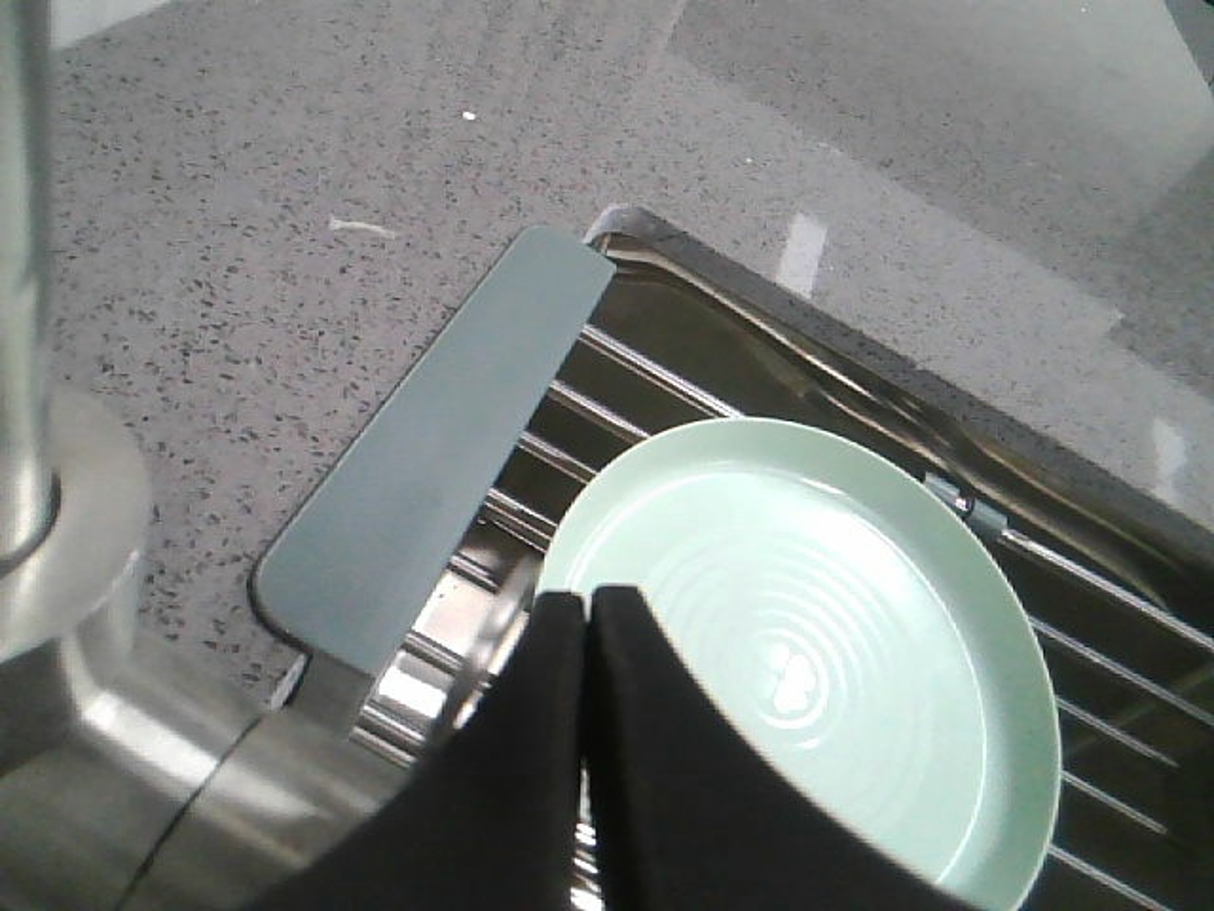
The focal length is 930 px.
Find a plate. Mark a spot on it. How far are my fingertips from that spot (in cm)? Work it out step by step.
Where the fingertips would meet: at (591, 650), depth ~ 12.0 cm
Plate: at (848, 625), depth ~ 35.4 cm
Ahead = object depth - fingertip depth = 35.4 - 12.0 = 23.4 cm
Right of the fingertips ~ 9.8 cm
Down from the fingertips ~ 4.8 cm
Total distance = sqrt(ahead**2 + right**2 + down**2) = sqrt(23.4**2 + 9.8**2 + 4.8**2) = 25.8 cm
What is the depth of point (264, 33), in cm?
38.6
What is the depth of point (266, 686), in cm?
21.4
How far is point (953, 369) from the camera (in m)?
0.415
